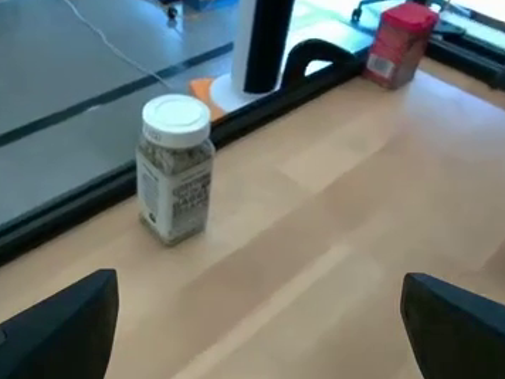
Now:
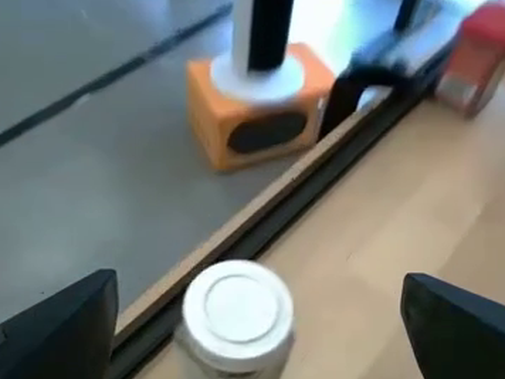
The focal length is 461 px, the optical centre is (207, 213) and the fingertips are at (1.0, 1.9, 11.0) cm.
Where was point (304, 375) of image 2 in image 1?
[231, 220]
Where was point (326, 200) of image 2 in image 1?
[269, 127]
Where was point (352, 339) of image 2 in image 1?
[269, 205]
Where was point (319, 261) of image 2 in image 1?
[254, 160]
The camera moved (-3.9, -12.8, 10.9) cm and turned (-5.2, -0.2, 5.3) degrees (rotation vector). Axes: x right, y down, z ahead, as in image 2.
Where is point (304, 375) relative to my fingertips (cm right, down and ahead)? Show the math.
Match in image 1: (231, 220)
Lens distortion: small
With the camera's turn undone = (231, 220) rotated by (5.2, 0.2, -5.3) degrees = (231, 176)
Disparity in y = 176 - 375 = -199 px
Pixels from centre = 176 - 213 = -37 px
Depth = (focal length * move down - pixels from centre * move ahead) / disparity = (461 * (-12.8) - (-37) * 10.9) / (-199) = (-5900.8 - (-403.3)) / (-199) = -5497.5 / (-199) = 27.6 cm
Right of the camera = (x - centre x) * depth / focal length = (304 - 207) * 27.6 / 461 = 5.8 cm
Down from the camera = (y - centre y) * depth / focal length = (375 - 213) * 27.6 / 461 = 9.7 cm
From the fingertips = (right, down, depth) - fingertips = (5.8, 9.7, 27.6) - (1.0, 1.9, 11.0) = (4.8, 7.8, 16.6) cm
If I closed now, would that point be between the fingertips? no
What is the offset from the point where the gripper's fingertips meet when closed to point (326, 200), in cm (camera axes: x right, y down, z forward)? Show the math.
Match in image 1: (269, 127)
Lens distortion: small
With the camera's turn undone = (269, 127) rotated by (5.2, 0.2, -5.3) degrees = (262, 77)
Disparity in y = 77 - 200 = -123 px
Pixels from centre = 77 - 213 = -136 px
Depth = (focal length * move down - pixels from centre * move ahead) / disparity = (461 * (-12.8) - (-136) * 10.9) / (-123) = (-5900.8 - (-1482.4)) / (-123) = -4418.4 / (-123) = 35.9 cm
Right of the camera = (x - centre x) * depth / focal length = (326 - 207) * 35.9 / 461 = 9.3 cm
Down from the camera = (y - centre y) * depth / focal length = (200 - 213) * 35.9 / 461 = -1.0 cm
From the fingertips = (right, down, depth) - fingertips = (9.3, -1.0, 35.9) - (1.0, 1.9, 11.0) = (8.3, -2.9, 24.9) cm
If I closed now, would that point be between the fingertips? no
